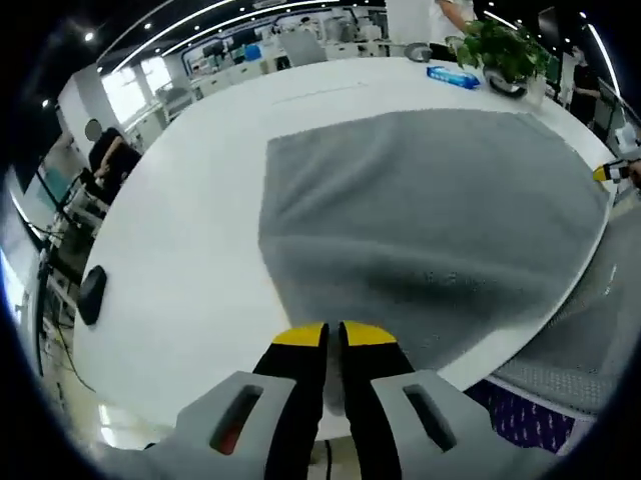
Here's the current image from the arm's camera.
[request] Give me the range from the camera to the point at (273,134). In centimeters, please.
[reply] 30.5 centimeters
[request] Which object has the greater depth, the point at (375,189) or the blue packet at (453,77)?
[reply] The blue packet at (453,77)
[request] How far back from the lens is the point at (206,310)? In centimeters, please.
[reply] 14.6 centimeters
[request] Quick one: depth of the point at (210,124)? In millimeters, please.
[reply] 427 millimeters
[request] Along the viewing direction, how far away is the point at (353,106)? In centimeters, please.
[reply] 33.7 centimeters
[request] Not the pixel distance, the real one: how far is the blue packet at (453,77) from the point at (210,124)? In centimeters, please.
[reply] 70.3 centimeters
